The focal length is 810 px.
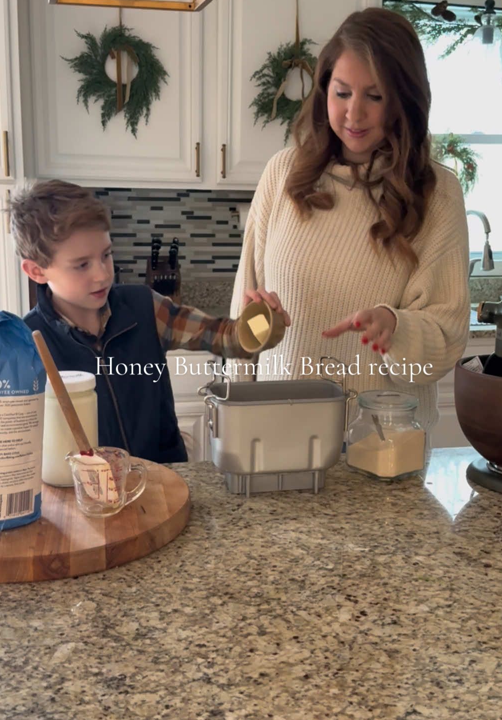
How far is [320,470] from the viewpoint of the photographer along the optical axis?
127 cm

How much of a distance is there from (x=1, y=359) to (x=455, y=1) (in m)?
3.05

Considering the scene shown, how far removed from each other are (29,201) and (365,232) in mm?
719

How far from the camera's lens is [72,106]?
2847mm

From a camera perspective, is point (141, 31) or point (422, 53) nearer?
point (422, 53)

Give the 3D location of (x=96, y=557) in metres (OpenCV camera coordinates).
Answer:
(-0.19, 0.24, 1.01)

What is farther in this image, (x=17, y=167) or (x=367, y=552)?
(x=17, y=167)

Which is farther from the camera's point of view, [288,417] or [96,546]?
[288,417]

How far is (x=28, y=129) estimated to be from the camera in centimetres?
283

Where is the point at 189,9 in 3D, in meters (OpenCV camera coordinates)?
(-0.08, -0.46, 1.07)

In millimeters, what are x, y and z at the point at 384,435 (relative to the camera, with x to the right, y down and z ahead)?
(220, 123, 1331)

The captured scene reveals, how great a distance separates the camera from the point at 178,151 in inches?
116

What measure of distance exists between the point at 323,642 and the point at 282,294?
43.6 inches

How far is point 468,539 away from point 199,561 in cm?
38

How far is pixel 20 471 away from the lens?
1.03 meters

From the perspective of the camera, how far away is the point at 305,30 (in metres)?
2.95

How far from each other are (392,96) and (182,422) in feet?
5.07

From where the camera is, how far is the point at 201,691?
0.78 meters

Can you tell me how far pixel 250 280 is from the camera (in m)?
1.97

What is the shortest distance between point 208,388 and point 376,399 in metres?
0.28

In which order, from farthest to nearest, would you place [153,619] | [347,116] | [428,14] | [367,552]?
[428,14], [347,116], [367,552], [153,619]

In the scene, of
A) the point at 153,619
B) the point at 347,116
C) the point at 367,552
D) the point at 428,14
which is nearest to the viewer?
the point at 153,619

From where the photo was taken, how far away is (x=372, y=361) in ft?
6.08
